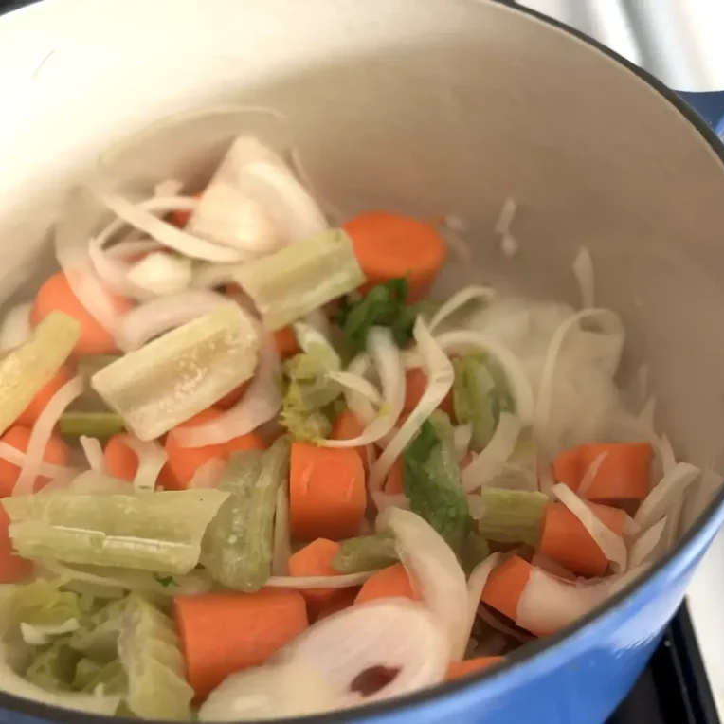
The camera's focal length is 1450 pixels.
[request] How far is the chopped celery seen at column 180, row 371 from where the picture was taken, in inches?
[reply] roughly 20.5 in
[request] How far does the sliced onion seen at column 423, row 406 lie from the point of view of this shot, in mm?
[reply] roughly 519 mm
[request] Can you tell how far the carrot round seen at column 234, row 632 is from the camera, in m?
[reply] roughly 0.452 m
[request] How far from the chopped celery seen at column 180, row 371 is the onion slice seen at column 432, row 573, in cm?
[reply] roughly 12.6 cm
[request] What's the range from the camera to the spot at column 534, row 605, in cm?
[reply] roughly 46.0 cm
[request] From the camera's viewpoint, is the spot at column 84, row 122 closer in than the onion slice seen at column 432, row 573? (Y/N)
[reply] N
